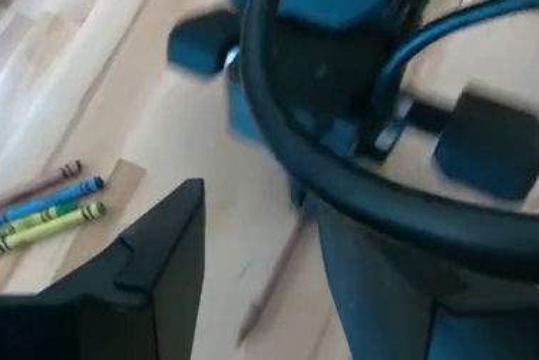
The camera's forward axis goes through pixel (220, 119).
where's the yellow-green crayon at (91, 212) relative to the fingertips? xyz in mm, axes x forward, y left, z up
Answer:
(199, 96, -43)
